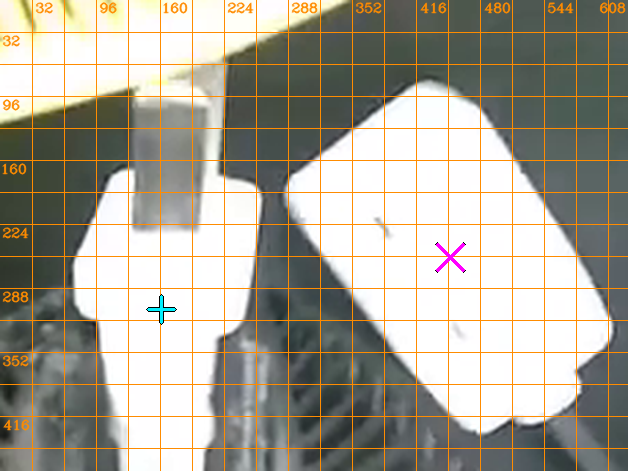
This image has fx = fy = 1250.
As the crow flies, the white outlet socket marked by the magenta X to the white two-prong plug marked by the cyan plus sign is 7.5 cm.
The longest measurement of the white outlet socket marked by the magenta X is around 5.5 cm.
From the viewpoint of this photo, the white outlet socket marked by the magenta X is 18.3 cm away.
